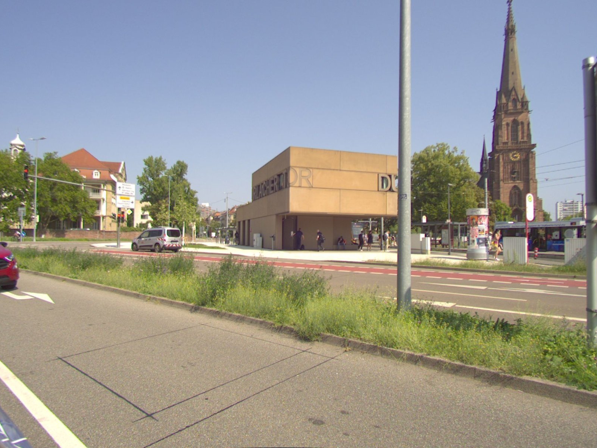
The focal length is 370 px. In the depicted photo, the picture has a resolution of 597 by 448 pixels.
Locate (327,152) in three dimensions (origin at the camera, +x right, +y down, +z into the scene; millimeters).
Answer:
(2201, -5234, 28047)

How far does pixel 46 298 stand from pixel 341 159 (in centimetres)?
2312

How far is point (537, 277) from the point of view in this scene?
13.2m

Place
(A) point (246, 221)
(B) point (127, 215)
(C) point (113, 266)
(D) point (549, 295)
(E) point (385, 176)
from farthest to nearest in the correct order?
(A) point (246, 221) > (B) point (127, 215) > (E) point (385, 176) > (C) point (113, 266) > (D) point (549, 295)

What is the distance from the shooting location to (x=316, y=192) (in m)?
27.7

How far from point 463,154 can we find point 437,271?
72.9 meters

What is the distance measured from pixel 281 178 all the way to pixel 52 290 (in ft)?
72.5

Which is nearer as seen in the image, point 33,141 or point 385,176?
point 385,176

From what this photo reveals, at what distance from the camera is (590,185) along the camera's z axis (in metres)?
4.25

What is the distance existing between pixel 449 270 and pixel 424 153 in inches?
2690

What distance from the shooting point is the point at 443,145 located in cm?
8101

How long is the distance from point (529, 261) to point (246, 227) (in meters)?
30.6

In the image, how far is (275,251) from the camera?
99.5 ft

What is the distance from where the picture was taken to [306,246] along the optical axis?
1222 inches

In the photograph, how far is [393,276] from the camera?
43.6 ft

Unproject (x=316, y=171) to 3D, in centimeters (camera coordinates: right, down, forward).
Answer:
(132, -382, 2774)

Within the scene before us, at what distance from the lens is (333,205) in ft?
92.1

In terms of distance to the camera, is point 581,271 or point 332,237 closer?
point 581,271

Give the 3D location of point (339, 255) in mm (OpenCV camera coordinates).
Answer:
(2918, 2182, 26822)

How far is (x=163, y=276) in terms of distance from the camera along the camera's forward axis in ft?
30.4

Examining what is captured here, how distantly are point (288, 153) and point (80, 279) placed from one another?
19.0 metres

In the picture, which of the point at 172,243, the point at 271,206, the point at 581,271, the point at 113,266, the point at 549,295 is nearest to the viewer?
the point at 549,295

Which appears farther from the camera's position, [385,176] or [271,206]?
[271,206]
